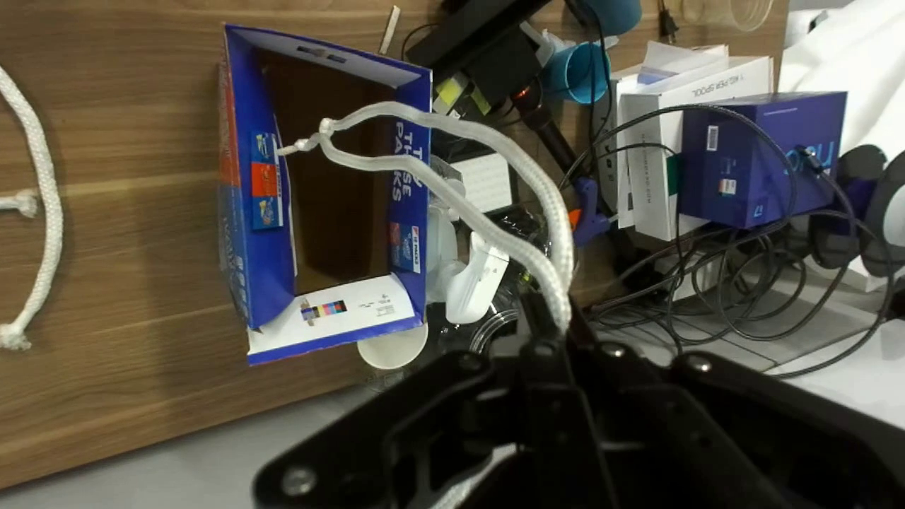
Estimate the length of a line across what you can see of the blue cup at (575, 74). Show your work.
Physical size ≈ 7.1 cm
Edge pixels: (575, 45), (575, 102)
Size in pixels = 102 - 45 = 57 px
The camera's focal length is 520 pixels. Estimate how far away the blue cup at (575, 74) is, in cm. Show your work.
Depth = focal length × physical size / size in pixels = 520 × 7.1 / 57 = 64.8 cm
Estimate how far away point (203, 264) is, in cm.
62.1
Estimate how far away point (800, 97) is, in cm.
63.8
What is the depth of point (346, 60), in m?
0.444
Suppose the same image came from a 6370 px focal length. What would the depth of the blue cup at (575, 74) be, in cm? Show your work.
Depth = focal length × physical size / size in pixels = 6370 × 7.1 / 57 = 793.5 cm
